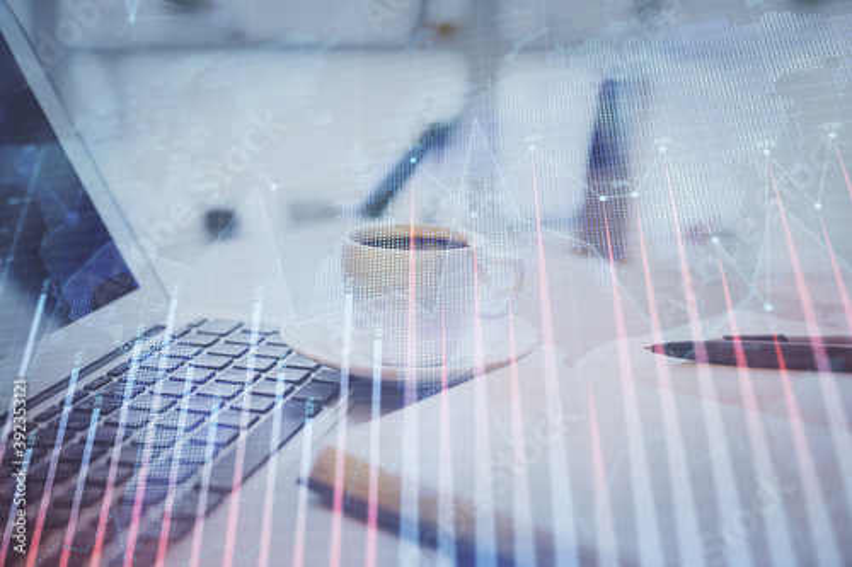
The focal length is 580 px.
the white ceramic coffee cup width across - 8.4 centimeters
d(the black pen at x=406, y=167, the laptop key at x=254, y=450) - 21.9 centimeters
the white saucer span - 14.8 centimeters
width (the cup handle) - 2.5 centimeters
